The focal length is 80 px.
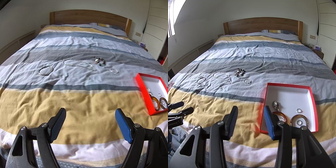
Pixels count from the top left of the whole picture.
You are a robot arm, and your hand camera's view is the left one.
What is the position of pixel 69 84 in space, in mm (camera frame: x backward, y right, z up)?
(-284, -54, -2)

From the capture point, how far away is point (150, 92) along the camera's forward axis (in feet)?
0.91

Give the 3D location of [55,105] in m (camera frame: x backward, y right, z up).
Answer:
(-0.215, -0.083, -0.061)

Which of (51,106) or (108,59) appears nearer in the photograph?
(51,106)

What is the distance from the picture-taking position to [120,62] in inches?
17.19

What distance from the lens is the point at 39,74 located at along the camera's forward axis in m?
0.31

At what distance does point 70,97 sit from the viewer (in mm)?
243

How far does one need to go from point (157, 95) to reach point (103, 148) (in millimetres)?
363

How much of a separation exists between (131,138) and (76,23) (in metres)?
1.90

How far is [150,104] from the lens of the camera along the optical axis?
0.21 metres

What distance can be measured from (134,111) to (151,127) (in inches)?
3.85

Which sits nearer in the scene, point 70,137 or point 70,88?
point 70,137

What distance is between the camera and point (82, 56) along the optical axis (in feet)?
1.43

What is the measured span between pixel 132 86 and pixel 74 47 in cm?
44.8

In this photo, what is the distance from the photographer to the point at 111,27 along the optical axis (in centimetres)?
130.3

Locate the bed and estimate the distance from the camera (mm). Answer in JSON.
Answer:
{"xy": [76, 103], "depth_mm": 228}

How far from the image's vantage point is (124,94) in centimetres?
26.3

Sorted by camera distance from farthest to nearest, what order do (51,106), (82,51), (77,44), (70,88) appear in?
1. (77,44)
2. (82,51)
3. (70,88)
4. (51,106)
